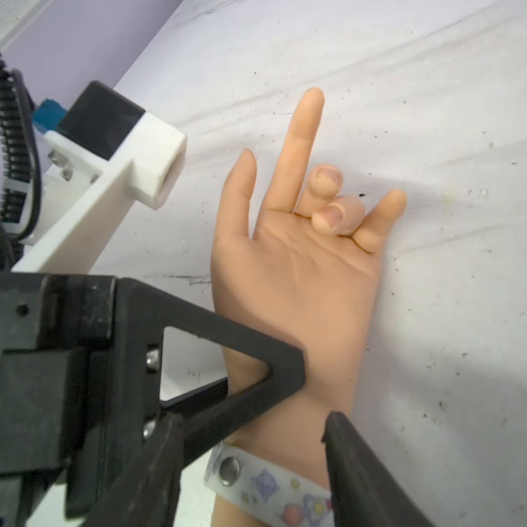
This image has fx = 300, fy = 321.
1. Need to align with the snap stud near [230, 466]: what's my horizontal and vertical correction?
0.9 centimetres to the left / 3.3 centimetres down.
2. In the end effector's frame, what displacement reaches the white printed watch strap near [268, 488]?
0.6 centimetres to the right / 3.6 centimetres down / 0.3 centimetres forward.
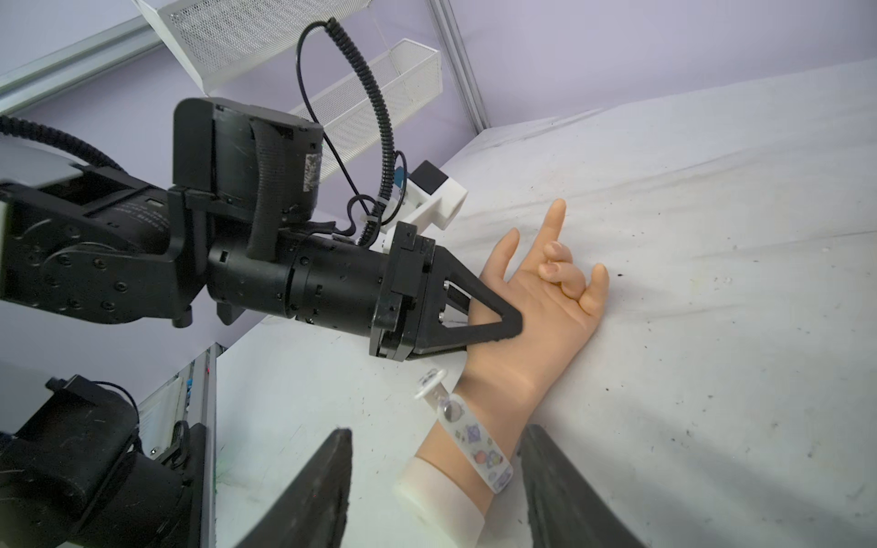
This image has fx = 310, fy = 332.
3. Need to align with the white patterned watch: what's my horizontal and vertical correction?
2.0 centimetres to the right / 5.8 centimetres down.
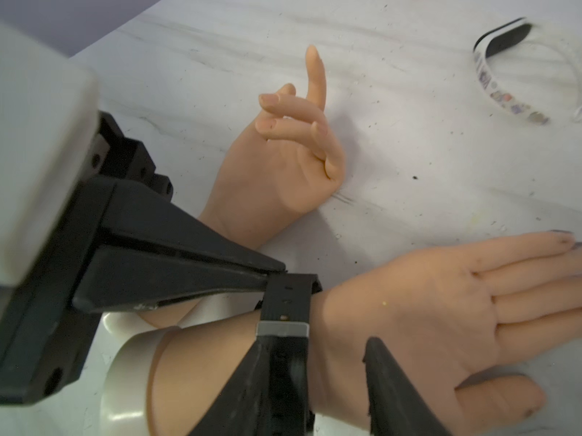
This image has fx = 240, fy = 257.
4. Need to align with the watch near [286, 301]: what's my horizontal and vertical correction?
1.3 centimetres to the left / 0.9 centimetres up.
